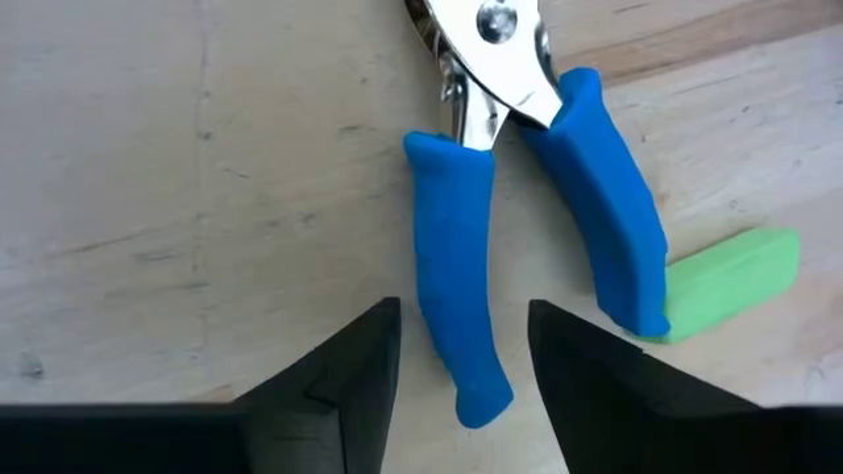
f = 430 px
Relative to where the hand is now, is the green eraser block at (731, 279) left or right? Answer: Right, judging by the image.
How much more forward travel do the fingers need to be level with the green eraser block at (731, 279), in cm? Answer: I'd say 2.2 cm.
